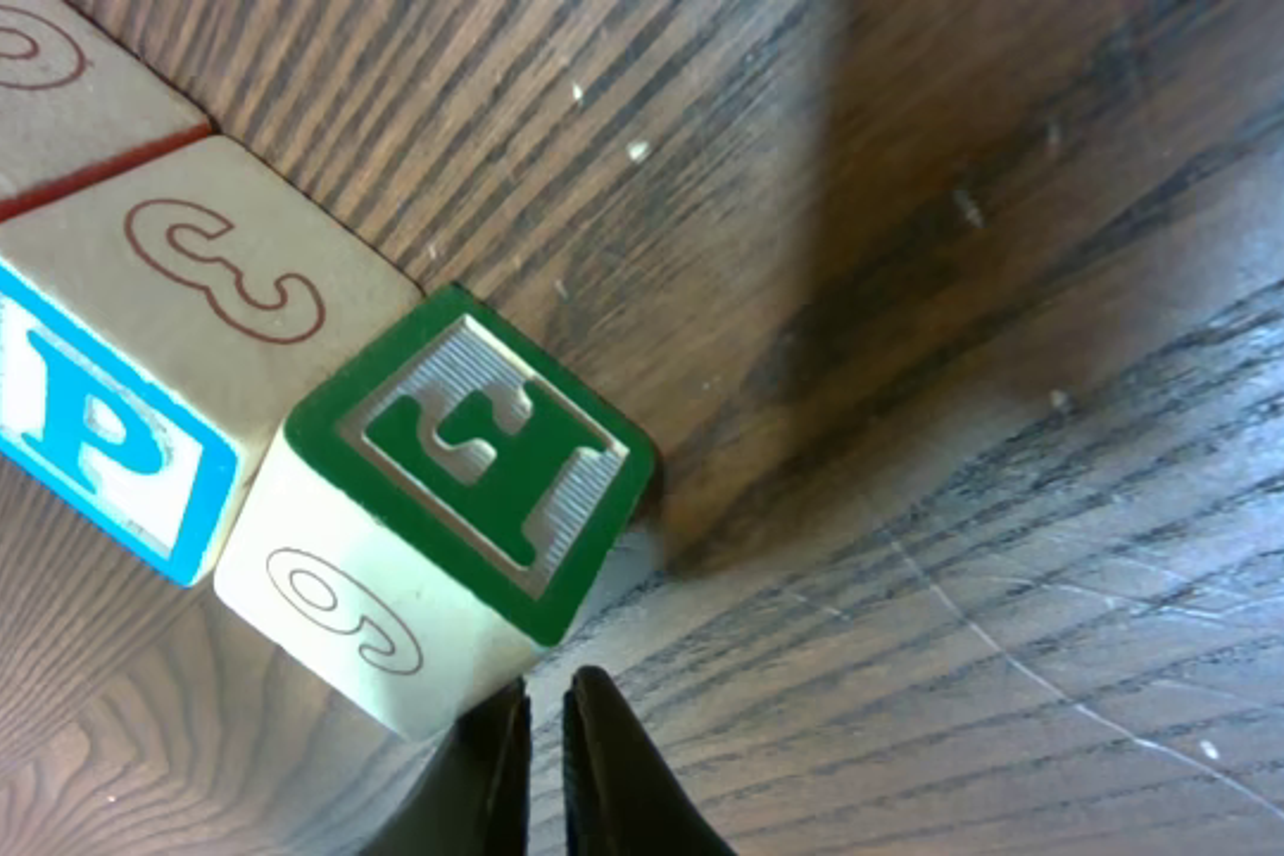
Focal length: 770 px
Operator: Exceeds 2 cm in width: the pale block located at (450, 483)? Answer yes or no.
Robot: yes
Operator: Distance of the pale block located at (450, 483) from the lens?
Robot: Estimated at 0.07 m.
